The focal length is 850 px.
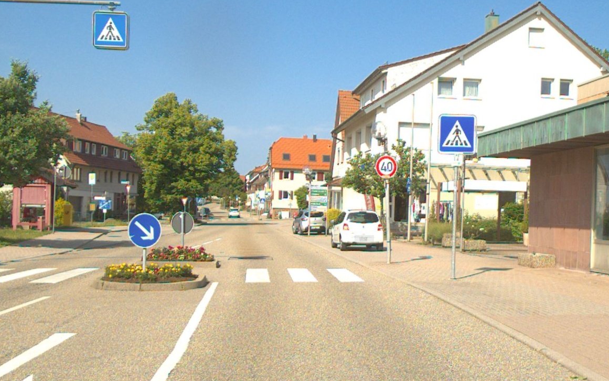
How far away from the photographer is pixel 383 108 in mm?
46792

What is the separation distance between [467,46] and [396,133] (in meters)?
6.10

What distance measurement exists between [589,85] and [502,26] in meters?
8.16

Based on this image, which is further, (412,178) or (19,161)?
(412,178)

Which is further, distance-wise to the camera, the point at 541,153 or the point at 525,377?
the point at 541,153

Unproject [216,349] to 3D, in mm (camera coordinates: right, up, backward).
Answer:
(-958, -1655, -9309)

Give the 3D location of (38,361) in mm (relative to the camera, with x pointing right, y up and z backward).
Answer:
(-2624, -1608, -8535)

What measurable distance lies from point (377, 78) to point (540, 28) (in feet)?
32.3

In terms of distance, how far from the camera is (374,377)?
7661mm

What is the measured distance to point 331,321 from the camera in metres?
11.5

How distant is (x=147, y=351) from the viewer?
9.22 metres

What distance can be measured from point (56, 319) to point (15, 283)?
6279 millimetres

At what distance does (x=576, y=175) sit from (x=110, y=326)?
13.4 metres

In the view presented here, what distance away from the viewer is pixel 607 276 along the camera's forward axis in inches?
720

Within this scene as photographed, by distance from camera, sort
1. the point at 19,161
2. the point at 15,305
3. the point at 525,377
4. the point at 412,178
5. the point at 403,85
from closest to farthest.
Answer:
1. the point at 525,377
2. the point at 15,305
3. the point at 19,161
4. the point at 412,178
5. the point at 403,85

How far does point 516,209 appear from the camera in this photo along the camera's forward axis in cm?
4425

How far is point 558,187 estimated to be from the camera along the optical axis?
2175cm

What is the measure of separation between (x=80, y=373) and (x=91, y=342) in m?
1.77

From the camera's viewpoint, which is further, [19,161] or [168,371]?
[19,161]

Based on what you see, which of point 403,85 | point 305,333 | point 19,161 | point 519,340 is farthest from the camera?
point 403,85

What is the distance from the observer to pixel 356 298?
47.6 feet

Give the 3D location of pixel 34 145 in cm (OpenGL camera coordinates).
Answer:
(-918, 146, -2968)

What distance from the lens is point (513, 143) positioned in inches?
848
